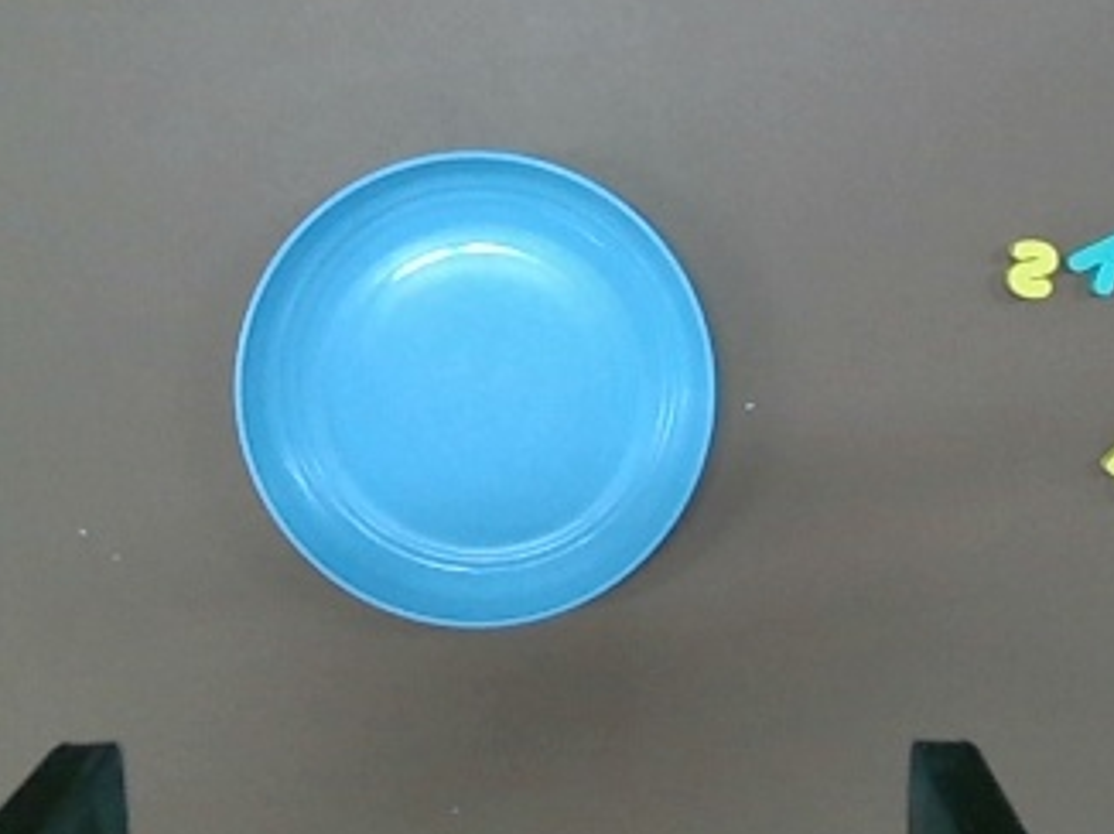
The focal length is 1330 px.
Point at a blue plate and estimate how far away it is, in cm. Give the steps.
Position in the image: (476, 360)
Edge pixels: (237, 391), (712, 391)
Size in pixels = 712 − 237 = 475 px
Real size ≈ 19.6 cm
Distance from the camera = focal length × real size / size in pixels = 1330 × 19.6 / 475 = 54.9 cm
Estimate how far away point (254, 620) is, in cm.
57.4
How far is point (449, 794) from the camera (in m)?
0.58
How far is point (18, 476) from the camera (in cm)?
57.1
